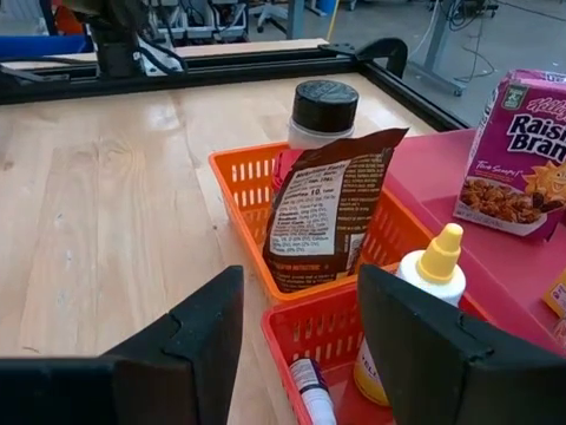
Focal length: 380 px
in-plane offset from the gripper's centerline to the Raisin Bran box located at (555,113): 0.189 m right, 0.029 m up
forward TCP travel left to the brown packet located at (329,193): 0.108 m
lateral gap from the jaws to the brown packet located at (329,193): 0.027 m right
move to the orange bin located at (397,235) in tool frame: 0.082 m right, 0.049 m down, 0.142 m forward
